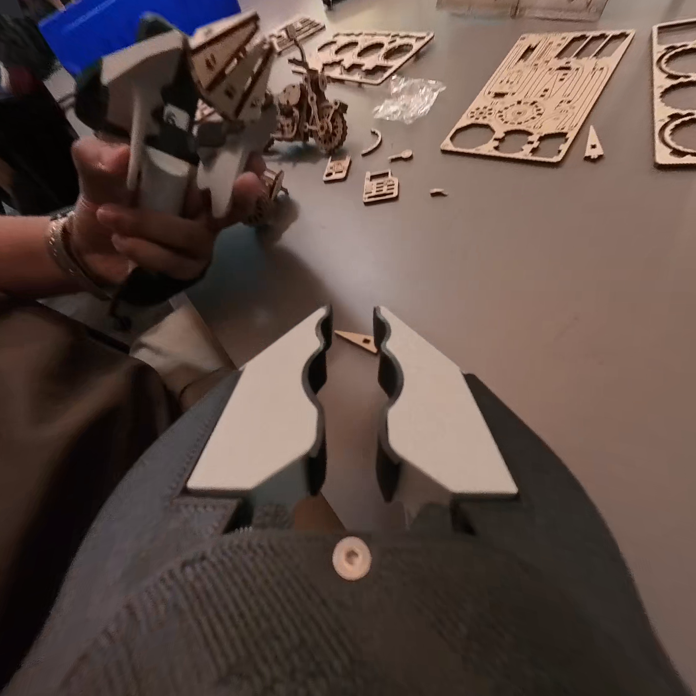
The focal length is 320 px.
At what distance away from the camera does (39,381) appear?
22.6 centimetres

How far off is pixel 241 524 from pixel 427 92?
36.4 cm

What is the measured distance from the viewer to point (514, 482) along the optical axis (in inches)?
2.57

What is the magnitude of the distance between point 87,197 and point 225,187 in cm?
9.0

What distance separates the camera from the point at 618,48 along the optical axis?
243mm

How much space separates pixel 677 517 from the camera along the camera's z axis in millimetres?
124

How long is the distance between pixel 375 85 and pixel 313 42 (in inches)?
7.81

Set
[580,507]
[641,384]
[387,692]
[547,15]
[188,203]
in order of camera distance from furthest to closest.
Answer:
[547,15] → [188,203] → [641,384] → [580,507] → [387,692]

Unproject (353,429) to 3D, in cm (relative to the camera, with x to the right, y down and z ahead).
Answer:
(0.3, 4.4, 17.9)

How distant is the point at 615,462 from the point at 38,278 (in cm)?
39.4

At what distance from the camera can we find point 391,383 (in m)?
0.11

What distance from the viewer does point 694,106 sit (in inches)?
7.94

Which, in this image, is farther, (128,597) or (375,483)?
(375,483)

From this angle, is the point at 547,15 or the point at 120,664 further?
the point at 547,15

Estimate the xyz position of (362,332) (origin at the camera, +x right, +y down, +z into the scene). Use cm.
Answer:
(1.0, -1.0, 20.5)

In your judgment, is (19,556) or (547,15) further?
(547,15)

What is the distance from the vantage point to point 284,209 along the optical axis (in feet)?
0.94

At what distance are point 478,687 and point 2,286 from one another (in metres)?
0.38

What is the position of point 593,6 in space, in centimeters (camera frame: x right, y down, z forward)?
(21.7, -30.1, 26.6)

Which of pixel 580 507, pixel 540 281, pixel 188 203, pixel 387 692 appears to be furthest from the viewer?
pixel 188 203

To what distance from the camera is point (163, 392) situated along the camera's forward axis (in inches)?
11.57

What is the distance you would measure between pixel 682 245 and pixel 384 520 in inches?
8.38

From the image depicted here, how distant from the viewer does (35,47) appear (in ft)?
2.62
